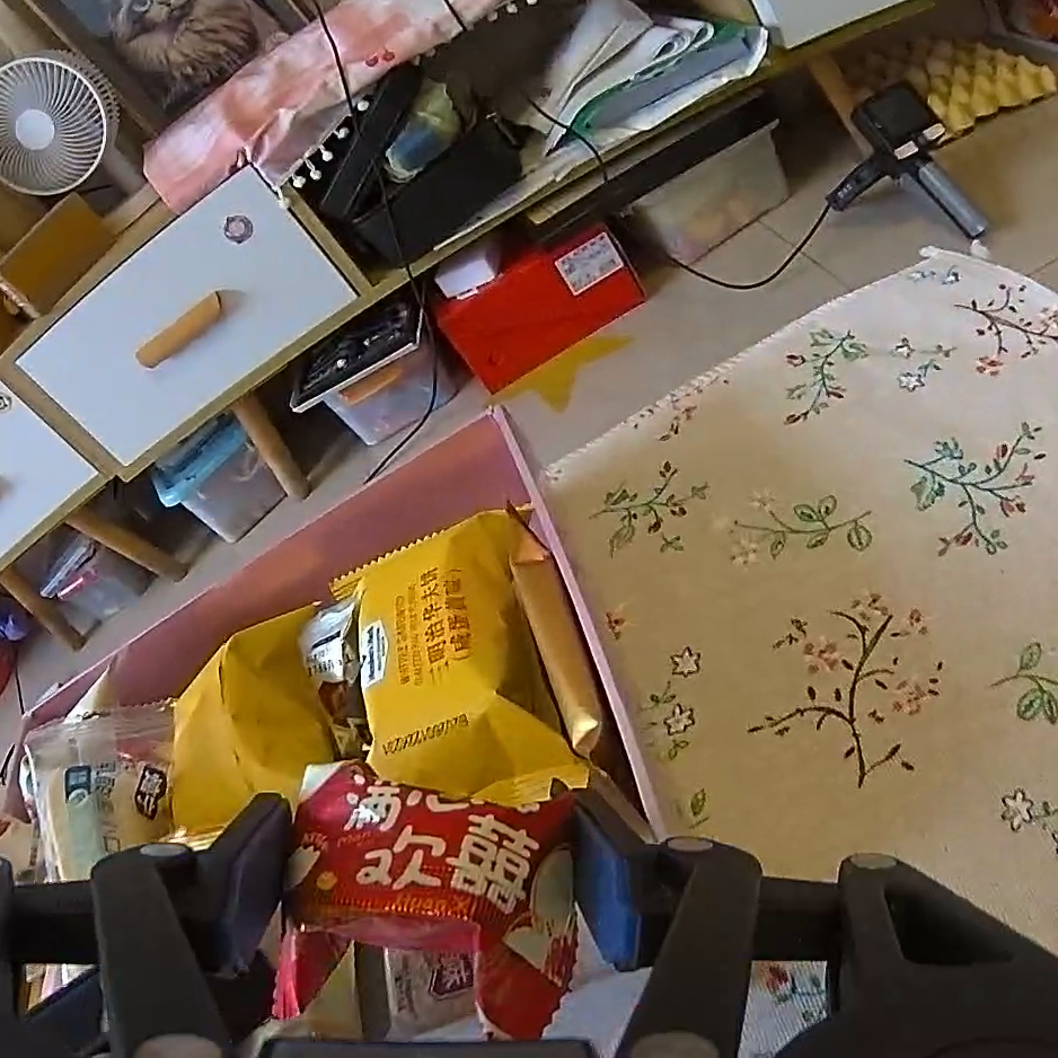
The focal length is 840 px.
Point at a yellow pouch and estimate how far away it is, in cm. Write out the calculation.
Position in the image: (452, 677)
Opposite edges: (364, 697), (536, 650)
Size in pixels = √((536 − 364)² + (697 − 650)²) = 178 px
True size ≈ 4.8 cm
Distance from the camera = focal length × true size / size in pixels = 840 × 4.8 / 178 = 22.7 cm
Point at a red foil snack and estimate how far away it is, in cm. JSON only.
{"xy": [389, 865], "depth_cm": 11.7}
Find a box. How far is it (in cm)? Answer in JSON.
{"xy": [558, 294], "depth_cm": 90.6}
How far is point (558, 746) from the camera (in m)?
0.207
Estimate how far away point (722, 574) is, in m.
0.241
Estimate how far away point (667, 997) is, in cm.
6.4
